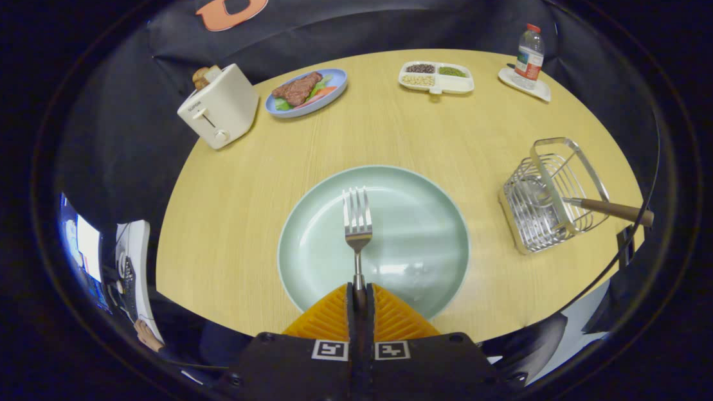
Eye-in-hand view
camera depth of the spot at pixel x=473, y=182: 9.1 in.
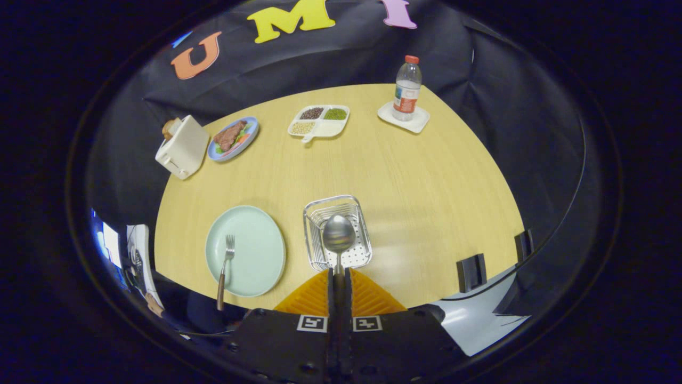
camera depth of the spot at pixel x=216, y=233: 11.3 in.
